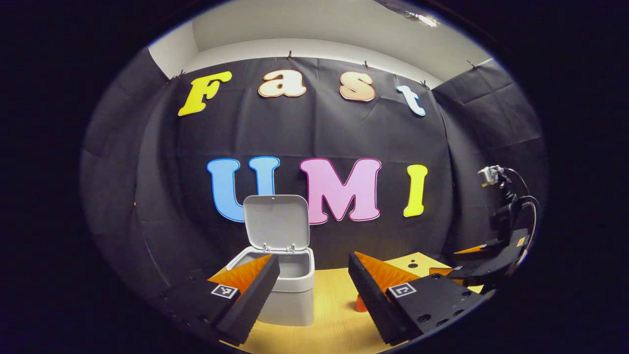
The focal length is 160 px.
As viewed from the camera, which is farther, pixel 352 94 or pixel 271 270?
pixel 352 94

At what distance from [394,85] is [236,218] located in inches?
45.78

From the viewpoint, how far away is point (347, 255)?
0.686 m

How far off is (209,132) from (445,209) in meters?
1.400

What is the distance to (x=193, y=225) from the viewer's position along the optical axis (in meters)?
0.610

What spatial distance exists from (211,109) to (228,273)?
835 mm

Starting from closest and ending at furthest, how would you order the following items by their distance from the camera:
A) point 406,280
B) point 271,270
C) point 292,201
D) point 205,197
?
point 406,280 < point 271,270 < point 292,201 < point 205,197

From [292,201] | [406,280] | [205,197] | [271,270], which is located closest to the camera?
[406,280]

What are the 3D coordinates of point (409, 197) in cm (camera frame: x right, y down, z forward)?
(47.9, 9.5, 68.5)

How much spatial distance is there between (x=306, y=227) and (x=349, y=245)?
35.3 centimetres

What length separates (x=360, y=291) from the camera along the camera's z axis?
0.294ft

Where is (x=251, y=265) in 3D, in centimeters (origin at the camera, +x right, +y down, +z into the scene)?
(-5.4, 8.3, 11.0)

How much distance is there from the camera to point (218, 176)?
23.64 inches

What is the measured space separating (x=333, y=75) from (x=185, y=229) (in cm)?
121.4

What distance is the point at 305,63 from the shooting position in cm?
63.0

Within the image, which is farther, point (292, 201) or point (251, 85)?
point (251, 85)

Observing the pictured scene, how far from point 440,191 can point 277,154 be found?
91.3 cm

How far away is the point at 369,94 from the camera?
66.2cm

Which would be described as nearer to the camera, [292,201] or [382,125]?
[292,201]

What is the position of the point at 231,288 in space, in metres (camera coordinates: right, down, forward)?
(-0.050, 0.073, 0.062)

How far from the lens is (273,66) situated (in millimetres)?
618

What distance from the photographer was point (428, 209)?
0.698 meters

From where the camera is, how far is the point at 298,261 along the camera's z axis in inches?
17.61
